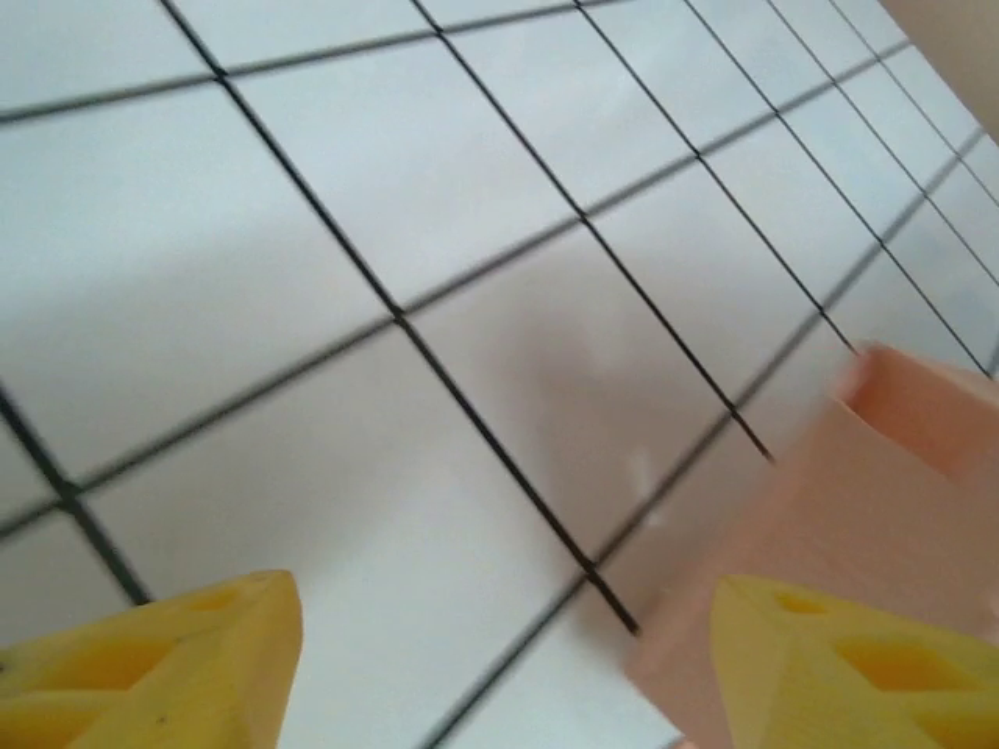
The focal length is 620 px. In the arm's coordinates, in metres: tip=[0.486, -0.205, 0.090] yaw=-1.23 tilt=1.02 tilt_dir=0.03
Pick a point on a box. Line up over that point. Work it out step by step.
Box: at (874, 515)
Where the gripper would land: (368, 642)
Offset right in the picture ≈ 0.091 m
Offset up in the picture ≈ 0.023 m
Picture right, in the arm's axes = (cos(yaw), sin(yaw)) = (cos(-1.23), sin(-1.23)) = (0.334, -0.942)
Picture up, in the arm's axes = (-sin(yaw), cos(yaw)) = (0.942, 0.334)
Move = offset right × picture right + offset up × picture up = 0.091 × (0.334, -0.942) + 0.023 × (0.942, 0.334) = (0.052, -0.078) m
New position = tip + move = (0.486, -0.205) + (0.052, -0.078) = (0.538, -0.283) m
Distance to move = √(0.052² + (-0.078)²) = 0.094 m
Lined up to begin with (within 0.02 m)? 0.094 ≥ 0.02, so no
